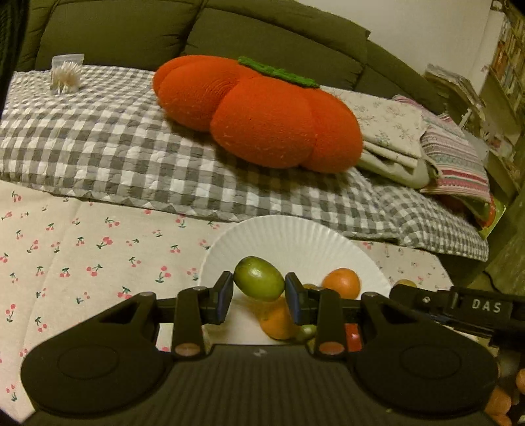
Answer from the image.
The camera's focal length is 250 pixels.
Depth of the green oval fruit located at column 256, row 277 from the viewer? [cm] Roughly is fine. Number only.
15
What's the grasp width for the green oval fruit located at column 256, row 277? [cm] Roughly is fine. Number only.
3
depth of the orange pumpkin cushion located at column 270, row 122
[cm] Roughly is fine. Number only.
26
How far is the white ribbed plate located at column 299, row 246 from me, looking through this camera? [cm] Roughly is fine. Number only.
27
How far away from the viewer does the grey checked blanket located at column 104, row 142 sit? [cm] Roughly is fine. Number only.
24
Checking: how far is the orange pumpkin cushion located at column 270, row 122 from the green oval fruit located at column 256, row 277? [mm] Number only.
184
